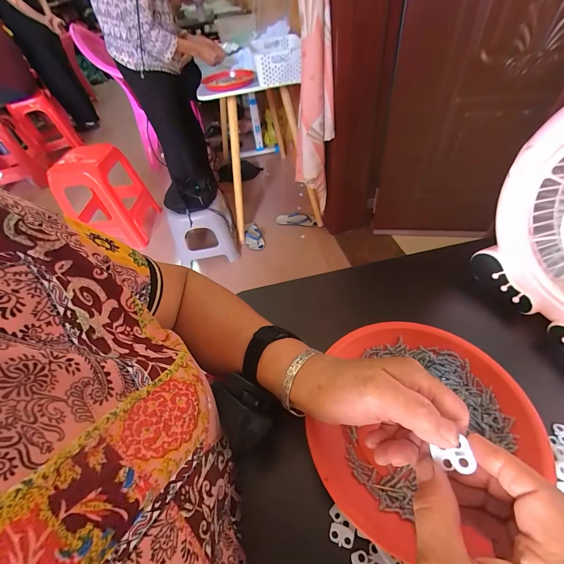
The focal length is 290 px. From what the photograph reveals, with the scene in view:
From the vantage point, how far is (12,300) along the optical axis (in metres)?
0.161

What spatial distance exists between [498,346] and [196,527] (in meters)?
0.392

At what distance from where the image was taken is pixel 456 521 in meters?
0.154

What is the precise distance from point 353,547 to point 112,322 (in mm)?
255

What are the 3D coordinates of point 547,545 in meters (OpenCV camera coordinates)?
(0.119, 0.117, 0.129)

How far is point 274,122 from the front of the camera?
91.52 inches

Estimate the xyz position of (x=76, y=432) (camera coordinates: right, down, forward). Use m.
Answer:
(-0.113, 0.082, 0.160)

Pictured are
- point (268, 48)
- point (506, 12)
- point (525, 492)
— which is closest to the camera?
point (525, 492)

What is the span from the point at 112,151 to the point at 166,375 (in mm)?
1783

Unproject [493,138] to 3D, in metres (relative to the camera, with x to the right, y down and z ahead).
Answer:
(0.875, -0.593, 1.195)

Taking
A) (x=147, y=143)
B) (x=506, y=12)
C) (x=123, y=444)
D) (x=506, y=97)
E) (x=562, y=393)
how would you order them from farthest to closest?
(x=147, y=143) → (x=506, y=97) → (x=506, y=12) → (x=562, y=393) → (x=123, y=444)

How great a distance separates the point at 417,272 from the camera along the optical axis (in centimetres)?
41.6

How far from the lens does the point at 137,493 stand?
163 mm

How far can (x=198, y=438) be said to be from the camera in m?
0.214

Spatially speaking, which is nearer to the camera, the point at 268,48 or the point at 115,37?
the point at 115,37

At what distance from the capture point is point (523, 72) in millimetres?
963

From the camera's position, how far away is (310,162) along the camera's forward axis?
124.8 centimetres

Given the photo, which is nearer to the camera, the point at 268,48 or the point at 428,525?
the point at 428,525

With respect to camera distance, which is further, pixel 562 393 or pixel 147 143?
pixel 147 143

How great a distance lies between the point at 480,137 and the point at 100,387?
1538 millimetres

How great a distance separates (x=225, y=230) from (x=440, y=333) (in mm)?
1285

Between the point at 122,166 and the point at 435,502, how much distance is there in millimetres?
1944

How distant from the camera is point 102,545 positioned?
0.142 meters
